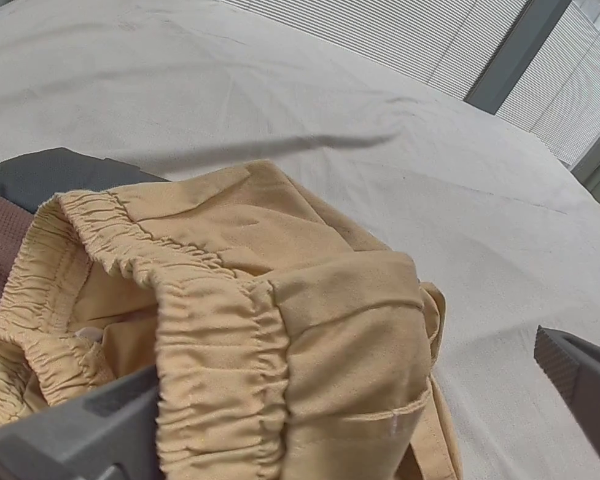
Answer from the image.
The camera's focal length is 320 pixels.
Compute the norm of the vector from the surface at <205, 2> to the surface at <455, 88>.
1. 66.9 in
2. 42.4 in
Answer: 2.
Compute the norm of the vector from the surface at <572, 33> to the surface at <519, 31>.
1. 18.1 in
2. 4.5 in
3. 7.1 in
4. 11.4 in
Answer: 4.
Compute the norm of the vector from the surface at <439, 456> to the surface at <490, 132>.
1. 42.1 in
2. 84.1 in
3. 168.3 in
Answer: 1.
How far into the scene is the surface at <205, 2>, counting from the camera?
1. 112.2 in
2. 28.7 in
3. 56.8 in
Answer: 2.
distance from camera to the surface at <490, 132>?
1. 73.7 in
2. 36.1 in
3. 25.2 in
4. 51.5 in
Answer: 2.
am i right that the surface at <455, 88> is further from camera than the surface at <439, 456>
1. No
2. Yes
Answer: 2.
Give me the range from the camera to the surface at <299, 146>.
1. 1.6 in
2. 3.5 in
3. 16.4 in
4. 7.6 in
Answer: 3.
